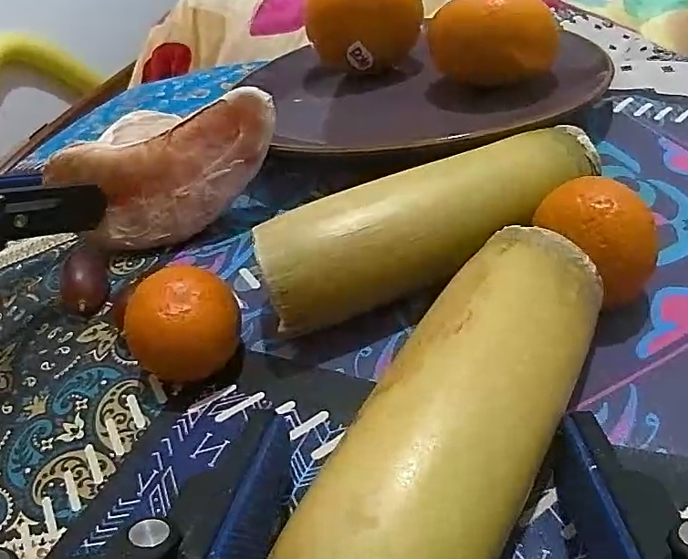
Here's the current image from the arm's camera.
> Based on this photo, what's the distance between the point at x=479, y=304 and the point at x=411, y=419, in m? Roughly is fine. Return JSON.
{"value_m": 0.03}
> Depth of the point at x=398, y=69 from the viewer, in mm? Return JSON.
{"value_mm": 305}
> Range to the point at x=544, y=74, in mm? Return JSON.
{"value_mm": 258}
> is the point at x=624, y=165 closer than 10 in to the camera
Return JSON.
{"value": true}
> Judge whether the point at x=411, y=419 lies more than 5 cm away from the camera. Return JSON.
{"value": true}
